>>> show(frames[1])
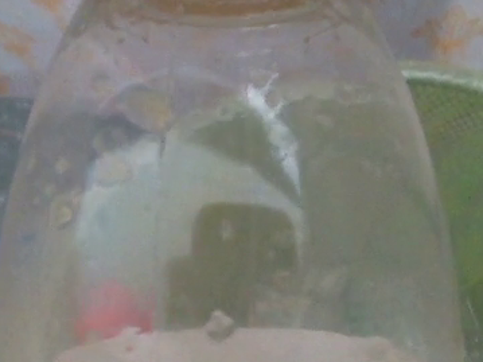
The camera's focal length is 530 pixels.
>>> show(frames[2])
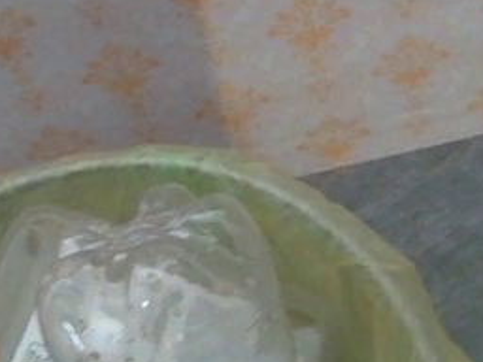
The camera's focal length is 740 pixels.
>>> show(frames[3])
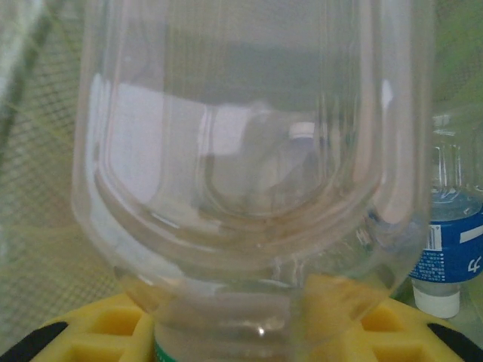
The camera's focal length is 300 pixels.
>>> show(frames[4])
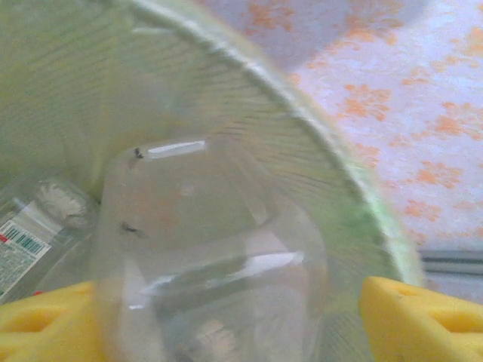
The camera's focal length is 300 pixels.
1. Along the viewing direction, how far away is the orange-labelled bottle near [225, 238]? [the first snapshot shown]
The z-distance from the camera to the orange-labelled bottle near [225, 238] is 6.7cm.
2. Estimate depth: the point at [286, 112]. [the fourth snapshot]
Measured from the camera, the point at [286, 112] is 10.4cm away.
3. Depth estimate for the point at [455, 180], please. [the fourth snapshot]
Relative to the camera, the point at [455, 180] sits at a depth of 36.1cm.
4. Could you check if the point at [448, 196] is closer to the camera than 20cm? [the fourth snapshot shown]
no
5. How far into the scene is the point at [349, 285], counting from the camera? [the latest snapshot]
The picture puts the point at [349, 285] at a depth of 12.9cm.
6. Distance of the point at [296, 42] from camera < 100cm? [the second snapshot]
yes
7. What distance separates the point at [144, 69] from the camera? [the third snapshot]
Relative to the camera, the point at [144, 69] sits at a depth of 16.2cm.
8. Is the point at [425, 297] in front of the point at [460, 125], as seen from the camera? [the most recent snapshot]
yes
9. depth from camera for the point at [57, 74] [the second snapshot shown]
The distance from the camera to the point at [57, 74] is 53.9cm.
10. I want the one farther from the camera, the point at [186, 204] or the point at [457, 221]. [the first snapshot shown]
Of the pair the point at [186, 204] and the point at [457, 221], the one farther out is the point at [457, 221].
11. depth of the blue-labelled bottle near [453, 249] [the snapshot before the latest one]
From the lens, the blue-labelled bottle near [453, 249] is about 18.9cm away.
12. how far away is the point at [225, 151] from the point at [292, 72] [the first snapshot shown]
Straight-line distance, the point at [292, 72] to the point at [225, 151]: 1.9cm.
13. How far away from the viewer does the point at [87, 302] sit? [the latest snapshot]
The distance from the camera to the point at [87, 302] comes out to 7.2cm.
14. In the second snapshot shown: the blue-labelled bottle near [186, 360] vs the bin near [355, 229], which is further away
From the camera's viewpoint, the farther of the blue-labelled bottle near [186, 360] and the bin near [355, 229] is the bin.
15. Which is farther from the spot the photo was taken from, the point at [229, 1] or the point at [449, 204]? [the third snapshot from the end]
Of the point at [229, 1] and the point at [449, 204], the more distant from the viewpoint is the point at [449, 204].
